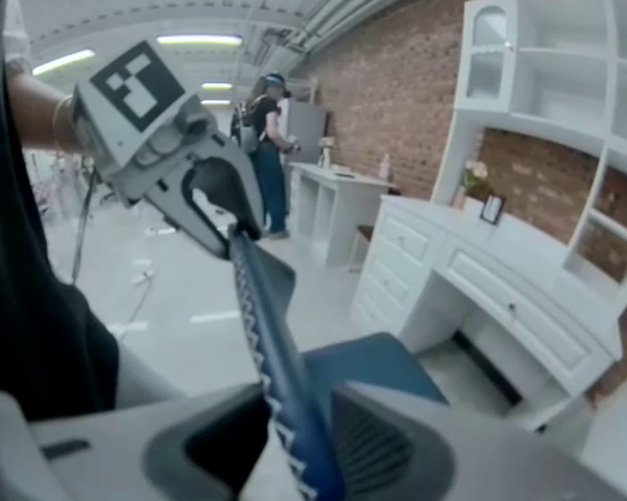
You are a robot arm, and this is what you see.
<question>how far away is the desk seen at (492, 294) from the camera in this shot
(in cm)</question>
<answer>52.6 centimetres.</answer>
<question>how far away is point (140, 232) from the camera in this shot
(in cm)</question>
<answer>200.3 centimetres.</answer>
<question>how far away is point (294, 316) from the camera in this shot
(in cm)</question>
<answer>121.8 centimetres.</answer>
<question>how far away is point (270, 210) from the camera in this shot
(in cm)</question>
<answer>207.3 centimetres.</answer>
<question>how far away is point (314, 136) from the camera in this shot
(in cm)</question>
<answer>270.7 centimetres.</answer>
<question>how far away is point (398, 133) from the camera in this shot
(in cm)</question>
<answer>166.0 centimetres.</answer>
